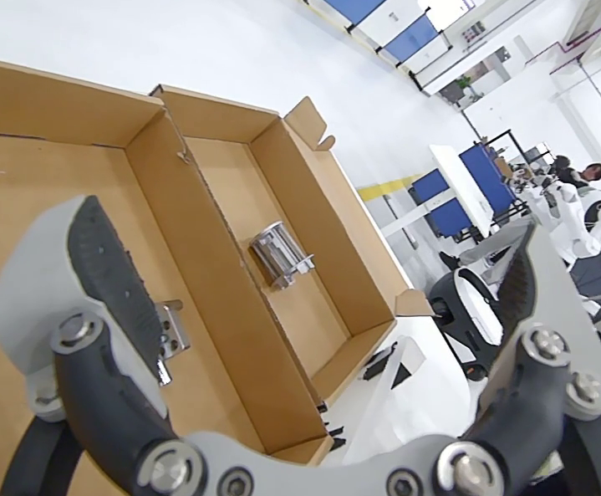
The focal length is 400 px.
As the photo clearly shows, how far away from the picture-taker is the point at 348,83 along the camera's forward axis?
145.97 inches

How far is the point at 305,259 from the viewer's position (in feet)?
1.45

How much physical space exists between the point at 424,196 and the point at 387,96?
6.501ft

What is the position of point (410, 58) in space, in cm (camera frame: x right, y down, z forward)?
(167.2, -287.9, 579.8)

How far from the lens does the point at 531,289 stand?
9.7cm

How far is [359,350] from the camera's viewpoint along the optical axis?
18.30 inches

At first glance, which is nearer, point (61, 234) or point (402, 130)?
point (61, 234)

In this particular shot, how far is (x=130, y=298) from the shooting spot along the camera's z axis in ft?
0.33

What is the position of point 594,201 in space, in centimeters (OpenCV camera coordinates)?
(155.2, -23.6, 199.6)

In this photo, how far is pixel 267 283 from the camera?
1.485 ft

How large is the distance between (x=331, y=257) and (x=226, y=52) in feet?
6.53

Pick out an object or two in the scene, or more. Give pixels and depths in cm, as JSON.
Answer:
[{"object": "short metal cylinder", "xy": [278, 256], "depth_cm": 43.5}]

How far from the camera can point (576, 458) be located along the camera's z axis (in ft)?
0.26

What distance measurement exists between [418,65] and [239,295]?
656.8cm

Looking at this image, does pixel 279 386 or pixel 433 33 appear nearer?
pixel 279 386

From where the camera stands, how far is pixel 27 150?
0.30m

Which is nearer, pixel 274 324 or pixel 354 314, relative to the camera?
pixel 274 324

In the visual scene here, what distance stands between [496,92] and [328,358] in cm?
717.4
